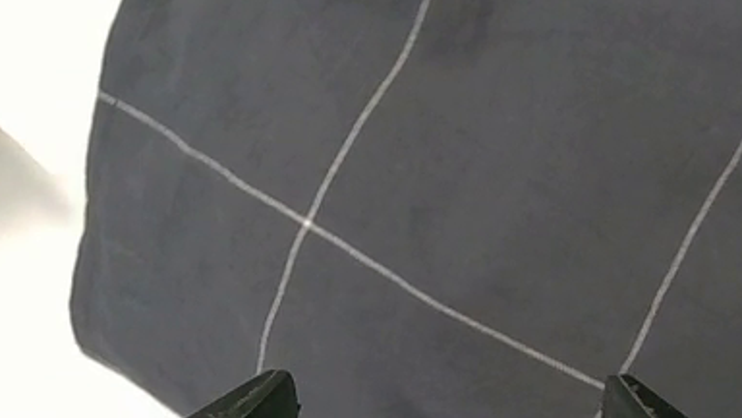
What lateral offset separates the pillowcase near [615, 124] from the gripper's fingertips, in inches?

1.6 in right

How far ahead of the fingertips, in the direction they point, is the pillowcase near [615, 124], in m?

about 0.070 m

